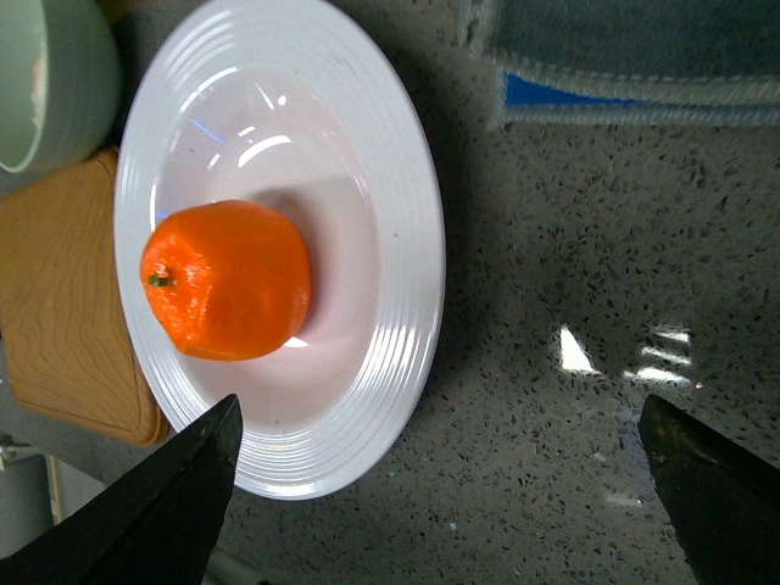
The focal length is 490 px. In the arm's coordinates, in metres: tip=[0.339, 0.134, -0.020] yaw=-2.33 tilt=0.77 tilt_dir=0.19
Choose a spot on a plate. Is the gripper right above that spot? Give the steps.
Plate: pixel (269, 102)
Spot straight below the gripper: (564, 346)
Offset right in the image ≈ -0.131 m
Offset up in the image ≈ 0.096 m
Image right, in the arm's axes = (cos(yaw), sin(yaw)) = (cos(-2.33), sin(-2.33)) = (-0.688, -0.725)
Image up, in the arm's axes = (-sin(yaw), cos(yaw)) = (0.725, -0.688)
Move = offset right × image right + offset up × image up = -0.131 × (-0.688, -0.725) + 0.096 × (0.725, -0.688) = (0.160, 0.029) m
Target = tip + move = (0.339, 0.134) + (0.160, 0.029) = (0.499, 0.163) m
Distance to move = √(0.160² + 0.029²) = 0.163 m
Lined up (within 0.02 m)? 0.163 ≥ 0.02, so no
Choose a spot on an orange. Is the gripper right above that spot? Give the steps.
Orange: pixel (226, 273)
Spot straight below the gripper: (564, 346)
Offset right in the image ≈ -0.113 m
Offset up in the image ≈ 0.021 m
Image right, in the arm's axes = (cos(yaw), sin(yaw)) = (cos(-2.33), sin(-2.33)) = (-0.688, -0.725)
Image up, in the arm's axes = (-sin(yaw), cos(yaw)) = (0.725, -0.688)
Move = offset right × image right + offset up × image up = -0.113 × (-0.688, -0.725) + 0.021 × (0.725, -0.688) = (0.093, 0.067) m
Target = tip + move = (0.339, 0.134) + (0.093, 0.067) = (0.432, 0.201) m
Distance to move = √(0.093² + 0.067²) = 0.115 m
Lined up (within 0.02 m)? 0.115 ≥ 0.02, so no
